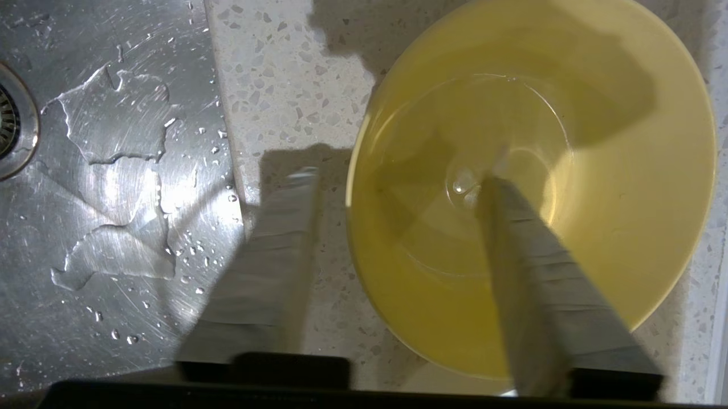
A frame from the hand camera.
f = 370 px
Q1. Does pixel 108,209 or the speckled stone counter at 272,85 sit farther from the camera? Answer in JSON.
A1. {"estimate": "pixel 108,209"}

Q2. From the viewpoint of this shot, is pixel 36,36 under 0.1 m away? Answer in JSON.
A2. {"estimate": false}

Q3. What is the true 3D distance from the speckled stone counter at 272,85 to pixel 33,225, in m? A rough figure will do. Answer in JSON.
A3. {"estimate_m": 0.33}

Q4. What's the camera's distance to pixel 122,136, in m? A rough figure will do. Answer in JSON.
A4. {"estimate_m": 0.32}

